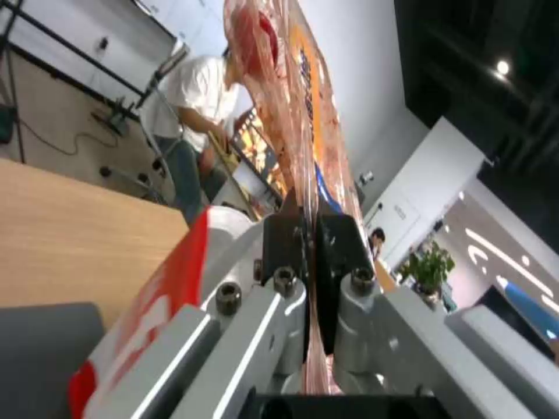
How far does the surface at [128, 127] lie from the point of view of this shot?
Approximately 2.90m
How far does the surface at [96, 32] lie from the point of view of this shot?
Approximately 2.42m
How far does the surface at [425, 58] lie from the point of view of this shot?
Approximately 5.24m
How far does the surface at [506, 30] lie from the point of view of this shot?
Approximately 3.63m
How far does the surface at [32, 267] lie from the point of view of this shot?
Approximately 0.44m
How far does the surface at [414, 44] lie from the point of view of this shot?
Approximately 4.91m
